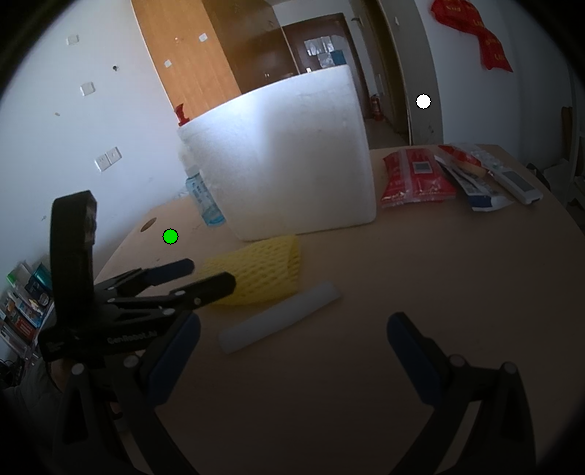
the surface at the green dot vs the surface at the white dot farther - The surface at the white dot.
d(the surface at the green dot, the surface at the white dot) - 177.7 cm.
